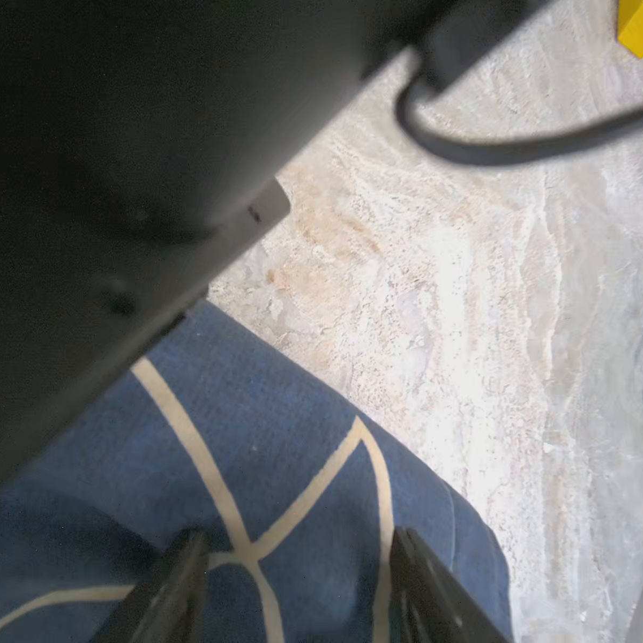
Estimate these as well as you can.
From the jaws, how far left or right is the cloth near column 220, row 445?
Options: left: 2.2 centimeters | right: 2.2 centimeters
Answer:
left: 2.2 centimeters
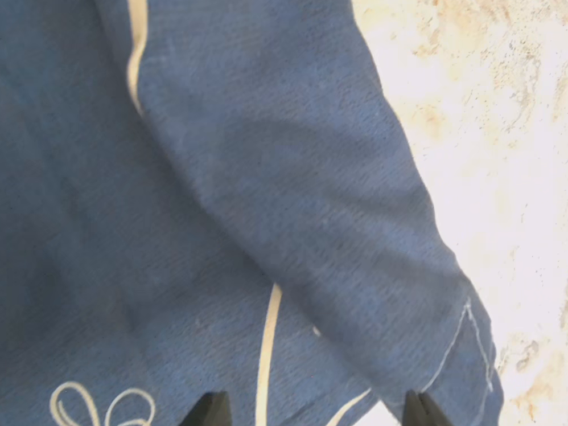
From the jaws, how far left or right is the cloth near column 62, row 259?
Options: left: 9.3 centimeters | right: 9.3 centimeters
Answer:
left: 9.3 centimeters
